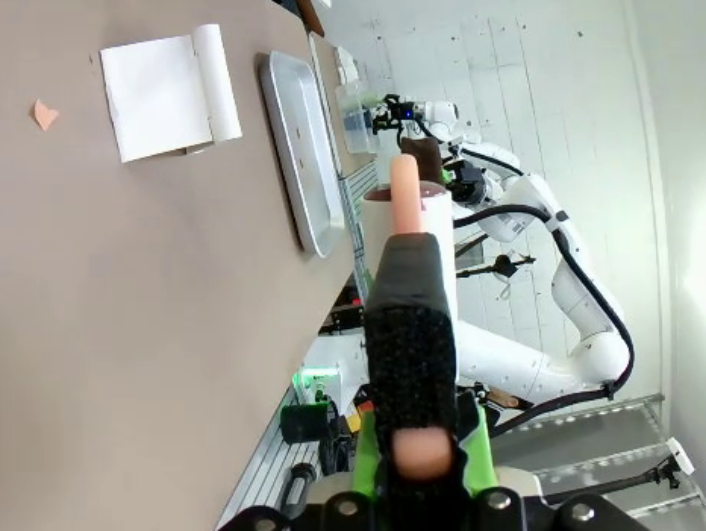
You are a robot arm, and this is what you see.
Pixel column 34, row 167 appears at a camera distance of three hundred thirty millimetres.
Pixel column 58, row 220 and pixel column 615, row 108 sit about three thousand nine hundred twenty-one millimetres from each other.
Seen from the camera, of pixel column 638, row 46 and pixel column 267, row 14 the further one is pixel column 638, row 46.
